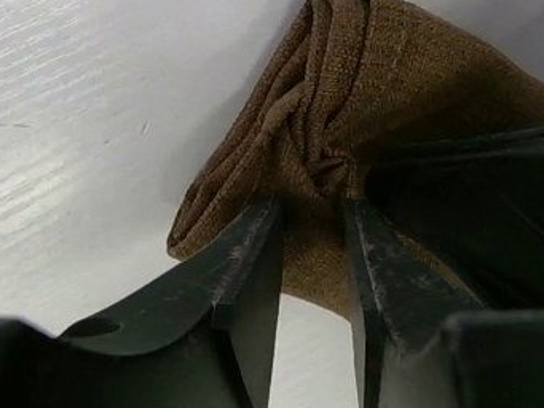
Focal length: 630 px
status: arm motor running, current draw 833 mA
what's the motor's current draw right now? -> it's drawing 833 mA.
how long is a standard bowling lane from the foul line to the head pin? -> it's 60 feet, or about 18.3 metres.
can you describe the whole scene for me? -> a crumpled brown cloth is bunched up on a pale, whitish surface. dark gripper fingers reach in from the bottom, right over the cloth. there's also a dark, black shape on the right side.
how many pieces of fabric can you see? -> just one
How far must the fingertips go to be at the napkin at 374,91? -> 0.031 m
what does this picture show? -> it's a close-up of a dark gripper at a bunched-up brown cloth on a pale surface.
